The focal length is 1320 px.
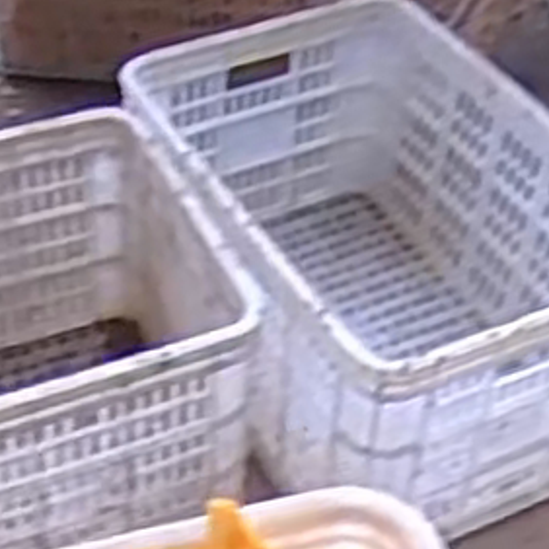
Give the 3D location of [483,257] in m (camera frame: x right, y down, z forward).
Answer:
(0.230, -0.019, 1.474)

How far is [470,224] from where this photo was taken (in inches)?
58.60

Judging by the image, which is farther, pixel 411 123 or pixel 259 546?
pixel 411 123

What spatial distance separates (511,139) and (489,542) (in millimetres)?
413

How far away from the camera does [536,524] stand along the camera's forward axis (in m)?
1.289

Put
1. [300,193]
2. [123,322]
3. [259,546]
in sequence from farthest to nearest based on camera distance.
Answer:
[300,193] → [123,322] → [259,546]

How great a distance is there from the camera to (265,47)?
59.62 inches

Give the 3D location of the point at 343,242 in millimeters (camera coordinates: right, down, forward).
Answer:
(83, -39, 1601)

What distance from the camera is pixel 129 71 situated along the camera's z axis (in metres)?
1.429

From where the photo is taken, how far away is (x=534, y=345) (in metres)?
1.124

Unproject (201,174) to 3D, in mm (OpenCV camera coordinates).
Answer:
(-70, -97, 1264)

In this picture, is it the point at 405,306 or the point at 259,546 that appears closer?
the point at 259,546

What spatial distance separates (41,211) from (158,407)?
1.193 ft

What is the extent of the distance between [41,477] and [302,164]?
644 millimetres

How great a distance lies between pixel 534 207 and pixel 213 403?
17.20 inches

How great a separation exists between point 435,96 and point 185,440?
563mm

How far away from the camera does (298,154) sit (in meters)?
1.618

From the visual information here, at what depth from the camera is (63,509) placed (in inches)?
45.67

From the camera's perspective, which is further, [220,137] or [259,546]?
[220,137]

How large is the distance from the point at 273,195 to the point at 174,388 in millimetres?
561

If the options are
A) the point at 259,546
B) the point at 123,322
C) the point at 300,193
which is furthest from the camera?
the point at 300,193

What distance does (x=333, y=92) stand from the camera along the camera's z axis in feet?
5.178

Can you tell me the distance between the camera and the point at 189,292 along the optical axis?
129.2 cm
